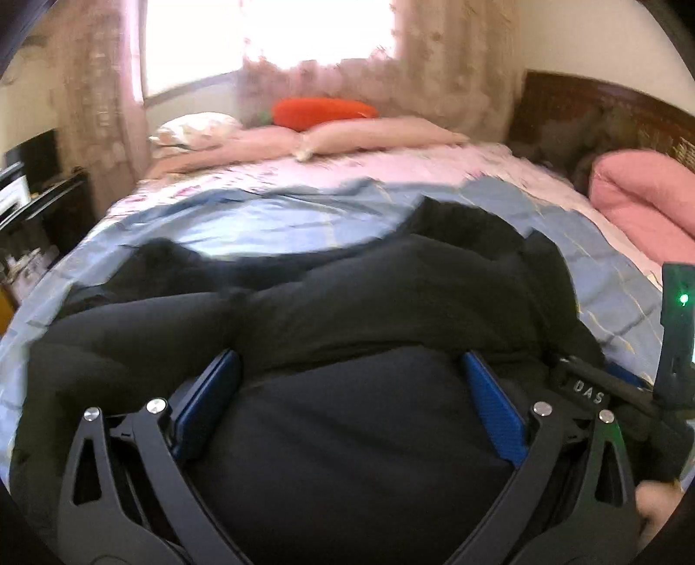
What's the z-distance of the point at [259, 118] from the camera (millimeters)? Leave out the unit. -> 1057
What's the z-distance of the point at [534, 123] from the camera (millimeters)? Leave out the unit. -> 985
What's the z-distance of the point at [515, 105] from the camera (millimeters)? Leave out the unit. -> 1071
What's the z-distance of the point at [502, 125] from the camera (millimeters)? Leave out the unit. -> 1141
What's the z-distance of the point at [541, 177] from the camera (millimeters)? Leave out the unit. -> 681
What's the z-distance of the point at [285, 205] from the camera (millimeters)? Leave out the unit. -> 486
